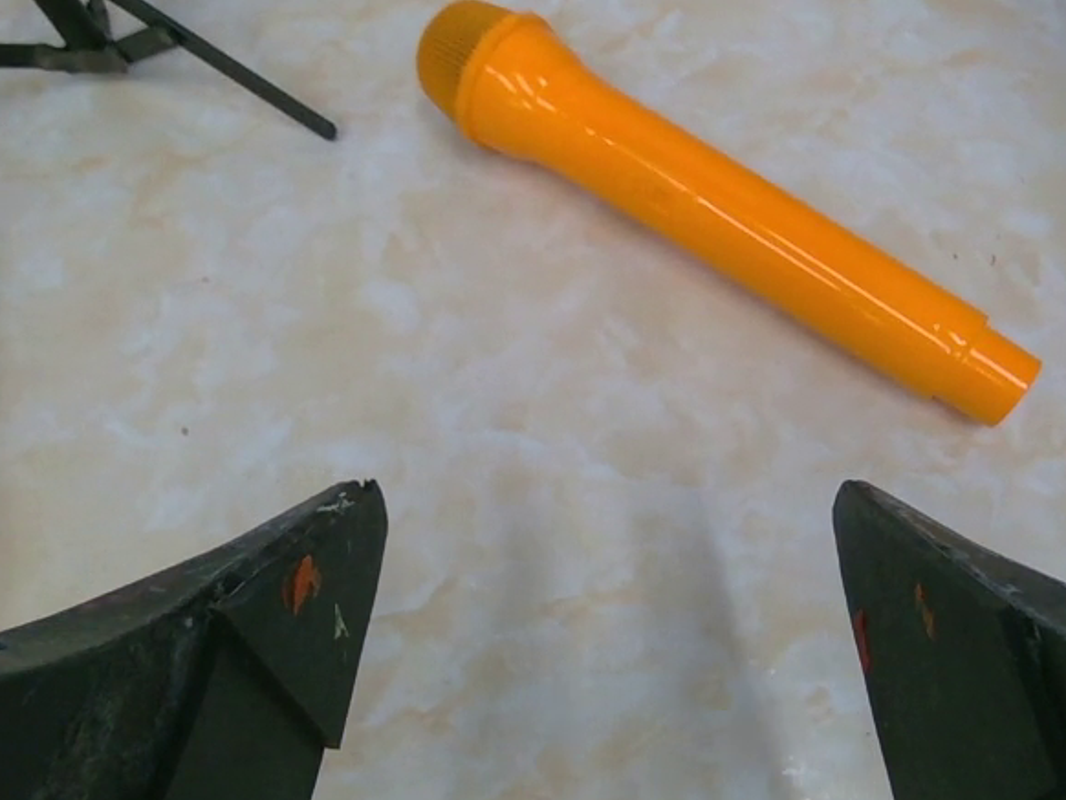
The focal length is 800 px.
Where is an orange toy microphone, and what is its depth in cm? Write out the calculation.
Pixel: (513, 86)
Endpoints: (427, 26), (1008, 413)
Span in the image = sqrt((1008 - 427)**2 + (413 - 26)**2) = 698 px
Actual span ~ 22.9 cm
Depth = focal length * actual span / span in the image = 800 * 22.9 / 698 = 26.2 cm
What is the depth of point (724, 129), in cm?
30.8
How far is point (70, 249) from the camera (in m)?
0.286
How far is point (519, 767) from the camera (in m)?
0.206
